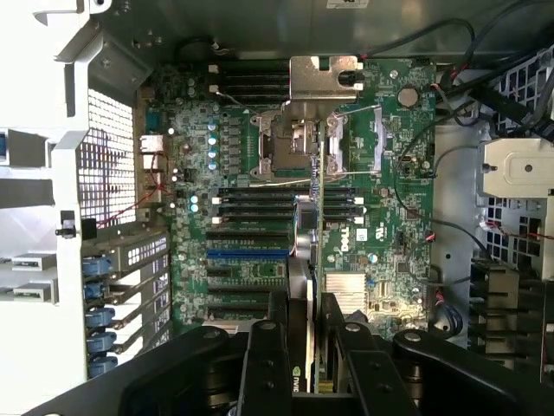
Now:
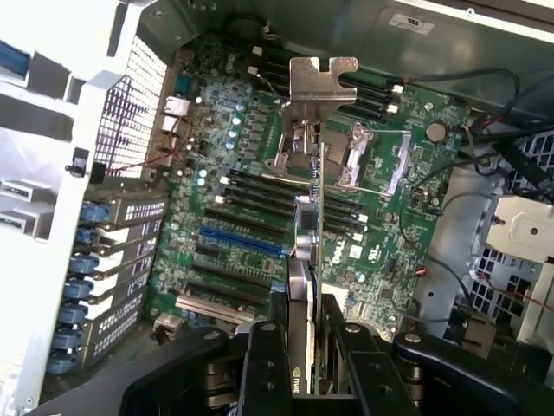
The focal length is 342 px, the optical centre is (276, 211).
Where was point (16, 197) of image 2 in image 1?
[28, 269]
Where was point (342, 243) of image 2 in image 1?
[346, 229]
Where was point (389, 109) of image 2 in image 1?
[356, 88]
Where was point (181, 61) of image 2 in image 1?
[144, 99]
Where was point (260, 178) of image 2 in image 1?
[251, 189]
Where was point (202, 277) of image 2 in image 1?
[221, 299]
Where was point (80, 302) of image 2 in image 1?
[107, 354]
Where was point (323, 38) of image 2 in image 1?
[273, 38]
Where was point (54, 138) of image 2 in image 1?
[48, 204]
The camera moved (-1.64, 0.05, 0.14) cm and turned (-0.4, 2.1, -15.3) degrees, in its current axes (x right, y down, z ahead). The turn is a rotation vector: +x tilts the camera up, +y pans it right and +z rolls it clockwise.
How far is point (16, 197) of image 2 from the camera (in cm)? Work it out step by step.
Same point in image 1: (28, 269)
Lens distortion: small
With the camera's turn undone = (28, 269) rotated by (0.4, -2.1, 15.3) degrees = (2, 197)
Parallax in x = 2 - 16 = -14 px
Pixels from centre = 2 - 276 = -274 px
Depth = (focal length * move right - pixels from centre * move ahead) / parallax = (342 * (-1.64) - (-274) * 0.14) / (-14) = (-560.88 - (-38.36)) / (-14) = -522.52 / (-14) = 37.3 cm
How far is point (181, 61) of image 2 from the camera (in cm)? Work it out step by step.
Same point in image 1: (144, 99)
Lens distortion: small
With the camera's turn undone = (144, 99) rotated by (0.4, -2.1, 15.3) degrees = (165, 62)
Parallax in x = 165 - 181 = -16 px
Pixels from centre = 165 - 276 = -111 px
Depth = (focal length * move right - pixels from centre * move ahead) / parallax = (342 * (-1.64) - (-111) * 0.14) / (-16) = (-560.88 - (-15.54)) / (-16) = -545.34 / (-16) = 34.1 cm
